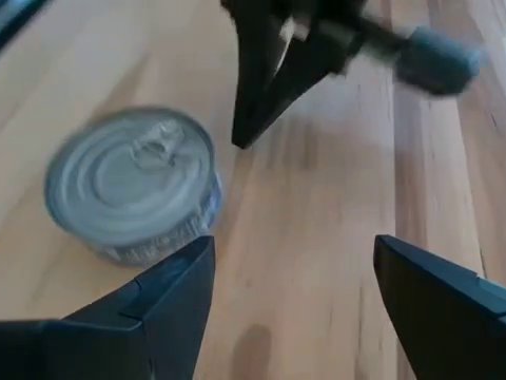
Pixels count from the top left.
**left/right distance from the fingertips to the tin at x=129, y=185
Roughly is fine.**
8 cm left

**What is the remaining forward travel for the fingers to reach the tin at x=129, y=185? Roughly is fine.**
about 7 cm

